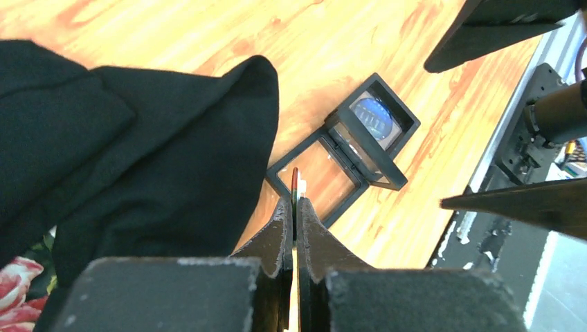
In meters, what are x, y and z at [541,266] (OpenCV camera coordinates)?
(0.268, 0.108, 0.327)

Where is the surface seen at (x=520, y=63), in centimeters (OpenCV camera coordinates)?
(30.7, -14.6, 40.9)

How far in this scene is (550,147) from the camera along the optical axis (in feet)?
1.198

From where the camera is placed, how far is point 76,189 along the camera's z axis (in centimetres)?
17.7

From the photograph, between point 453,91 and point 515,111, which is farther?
point 515,111

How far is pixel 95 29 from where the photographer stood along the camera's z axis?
0.229 metres

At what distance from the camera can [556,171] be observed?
0.380m

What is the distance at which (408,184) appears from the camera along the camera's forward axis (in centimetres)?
29.5

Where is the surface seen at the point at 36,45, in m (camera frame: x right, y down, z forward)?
(-0.170, -0.080, 0.192)

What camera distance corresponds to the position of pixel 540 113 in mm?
356

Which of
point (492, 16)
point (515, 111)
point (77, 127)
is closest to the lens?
point (492, 16)

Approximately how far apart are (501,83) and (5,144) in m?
0.484

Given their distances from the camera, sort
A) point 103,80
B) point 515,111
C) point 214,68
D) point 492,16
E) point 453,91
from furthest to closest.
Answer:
point 515,111 > point 453,91 > point 214,68 > point 103,80 > point 492,16

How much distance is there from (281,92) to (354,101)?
0.066 m

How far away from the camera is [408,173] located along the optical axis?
0.979 feet

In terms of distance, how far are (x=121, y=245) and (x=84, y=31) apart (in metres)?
0.170

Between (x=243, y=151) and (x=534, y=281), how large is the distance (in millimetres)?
339

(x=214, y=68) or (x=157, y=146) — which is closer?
(x=157, y=146)

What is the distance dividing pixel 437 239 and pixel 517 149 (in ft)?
0.545

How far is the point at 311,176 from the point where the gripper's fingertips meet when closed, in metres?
0.114

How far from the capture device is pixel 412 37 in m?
0.346

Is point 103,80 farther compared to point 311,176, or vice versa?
point 311,176

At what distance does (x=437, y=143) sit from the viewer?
0.321 m

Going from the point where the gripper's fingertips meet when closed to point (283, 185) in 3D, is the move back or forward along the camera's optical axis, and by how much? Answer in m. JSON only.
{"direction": "forward", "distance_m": 0.096}

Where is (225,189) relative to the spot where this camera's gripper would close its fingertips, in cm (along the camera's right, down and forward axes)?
(-5.0, -0.3, 5.9)

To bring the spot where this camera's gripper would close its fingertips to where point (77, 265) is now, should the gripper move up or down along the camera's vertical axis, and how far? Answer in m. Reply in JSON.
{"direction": "down", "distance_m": 0.037}

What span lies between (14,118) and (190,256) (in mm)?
122
